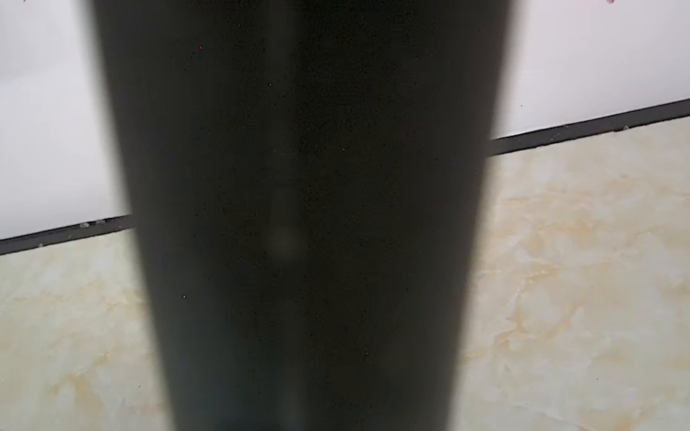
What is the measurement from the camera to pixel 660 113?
0.560 m

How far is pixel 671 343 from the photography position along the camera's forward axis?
0.414m

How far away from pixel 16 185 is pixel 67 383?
0.263 metres

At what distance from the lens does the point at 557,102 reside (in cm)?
57.4

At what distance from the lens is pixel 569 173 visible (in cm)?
52.5

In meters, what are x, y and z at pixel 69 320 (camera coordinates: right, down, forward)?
(-0.324, 0.113, 0.572)

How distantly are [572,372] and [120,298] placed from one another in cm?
46.9

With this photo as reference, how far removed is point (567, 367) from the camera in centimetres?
42.1

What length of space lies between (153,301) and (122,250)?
23.12 inches

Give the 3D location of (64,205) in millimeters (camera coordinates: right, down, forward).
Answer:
(-383, -13, 656)

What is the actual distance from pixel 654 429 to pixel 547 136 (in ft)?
0.990

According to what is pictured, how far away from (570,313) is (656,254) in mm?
93

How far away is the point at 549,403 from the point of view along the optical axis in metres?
0.409

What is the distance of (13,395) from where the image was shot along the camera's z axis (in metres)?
0.531

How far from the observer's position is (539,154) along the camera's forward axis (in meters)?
0.547

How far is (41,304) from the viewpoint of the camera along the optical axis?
0.596 m

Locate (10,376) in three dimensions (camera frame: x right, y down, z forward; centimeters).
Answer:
(-37.5, 16.7, 54.7)

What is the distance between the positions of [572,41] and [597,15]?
0.102 feet
